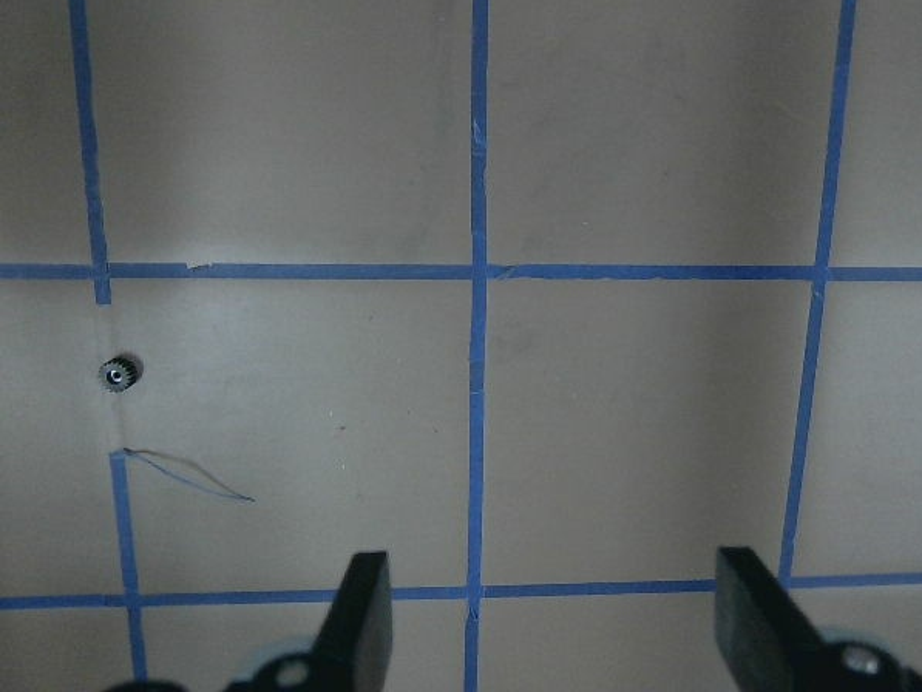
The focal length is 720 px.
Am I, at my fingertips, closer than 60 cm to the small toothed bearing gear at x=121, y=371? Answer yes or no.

yes

